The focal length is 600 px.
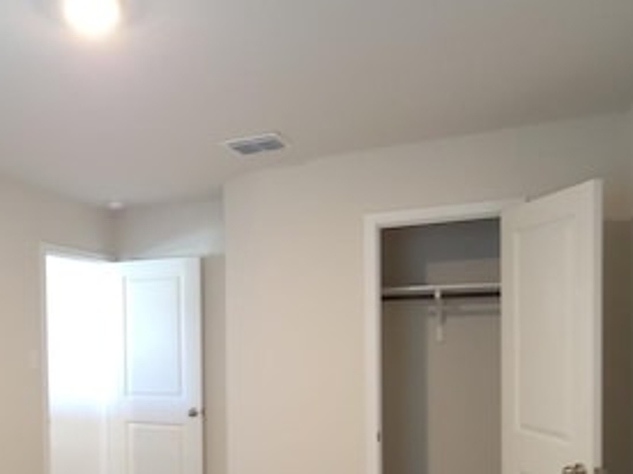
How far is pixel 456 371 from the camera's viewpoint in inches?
152

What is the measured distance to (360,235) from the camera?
342cm

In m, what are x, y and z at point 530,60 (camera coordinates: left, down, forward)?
(-0.71, -0.59, 2.55)

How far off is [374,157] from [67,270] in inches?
104

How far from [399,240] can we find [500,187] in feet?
2.75

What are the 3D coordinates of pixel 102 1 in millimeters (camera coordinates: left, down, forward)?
(619, -655, 1749)

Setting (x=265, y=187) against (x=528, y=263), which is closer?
(x=528, y=263)

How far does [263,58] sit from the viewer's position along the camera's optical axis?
2232 millimetres

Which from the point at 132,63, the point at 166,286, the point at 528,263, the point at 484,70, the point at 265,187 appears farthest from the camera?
the point at 166,286

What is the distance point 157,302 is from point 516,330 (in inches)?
94.2

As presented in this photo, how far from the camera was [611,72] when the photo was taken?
9.06 feet

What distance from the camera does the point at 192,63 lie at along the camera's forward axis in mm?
2196

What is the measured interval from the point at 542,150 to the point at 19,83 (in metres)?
2.41

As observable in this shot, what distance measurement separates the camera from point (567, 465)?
2.63 metres

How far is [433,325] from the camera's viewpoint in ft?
12.9

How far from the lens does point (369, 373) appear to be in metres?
3.28

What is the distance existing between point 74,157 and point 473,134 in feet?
6.62

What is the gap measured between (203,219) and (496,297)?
1.97 meters

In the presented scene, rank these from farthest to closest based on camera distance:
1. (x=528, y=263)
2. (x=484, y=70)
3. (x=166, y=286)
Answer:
(x=166, y=286), (x=528, y=263), (x=484, y=70)

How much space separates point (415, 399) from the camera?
12.8ft

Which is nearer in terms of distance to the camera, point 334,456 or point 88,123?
point 88,123

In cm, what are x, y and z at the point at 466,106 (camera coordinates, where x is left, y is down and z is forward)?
(-58, -52, 297)

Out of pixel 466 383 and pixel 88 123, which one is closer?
pixel 88 123
